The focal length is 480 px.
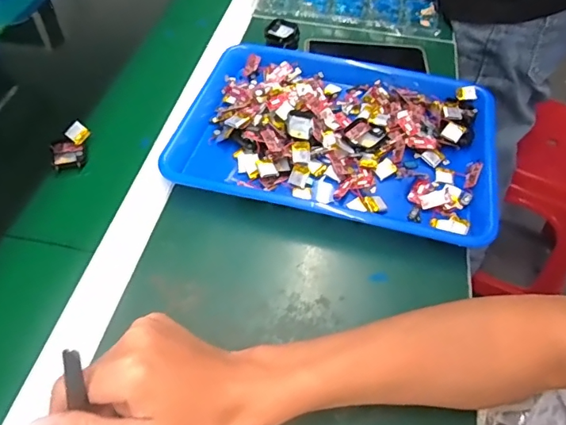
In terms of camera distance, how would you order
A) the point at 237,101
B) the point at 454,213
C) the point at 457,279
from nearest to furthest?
the point at 457,279
the point at 454,213
the point at 237,101

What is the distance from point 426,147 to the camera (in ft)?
1.66

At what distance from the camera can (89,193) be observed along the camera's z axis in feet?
1.60

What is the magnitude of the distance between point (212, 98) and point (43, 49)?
2.08 m

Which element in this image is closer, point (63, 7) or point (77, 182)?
point (77, 182)

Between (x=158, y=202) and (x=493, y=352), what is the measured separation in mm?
321

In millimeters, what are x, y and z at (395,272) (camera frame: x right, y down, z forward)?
(102, 54, 430)

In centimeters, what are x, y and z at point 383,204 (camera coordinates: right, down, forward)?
(9.9, -0.7, 47.1)

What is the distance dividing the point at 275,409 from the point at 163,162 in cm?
26.6

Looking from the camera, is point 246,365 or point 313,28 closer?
point 246,365

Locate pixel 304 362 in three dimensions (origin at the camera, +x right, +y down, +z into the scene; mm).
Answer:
(14, 100, 316)

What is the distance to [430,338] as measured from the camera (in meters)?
0.33

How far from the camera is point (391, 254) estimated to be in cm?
44.5

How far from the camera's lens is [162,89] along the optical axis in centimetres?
59.8

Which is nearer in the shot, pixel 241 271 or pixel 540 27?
pixel 241 271

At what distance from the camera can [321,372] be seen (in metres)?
0.31

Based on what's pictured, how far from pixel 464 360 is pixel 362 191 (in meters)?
0.20

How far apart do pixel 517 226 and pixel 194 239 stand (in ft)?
3.85

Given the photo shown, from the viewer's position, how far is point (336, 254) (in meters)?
0.44

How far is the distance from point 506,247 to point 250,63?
102.1 centimetres

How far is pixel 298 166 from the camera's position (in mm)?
483

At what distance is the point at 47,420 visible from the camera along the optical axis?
0.27 meters

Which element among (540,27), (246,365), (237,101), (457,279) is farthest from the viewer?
(540,27)
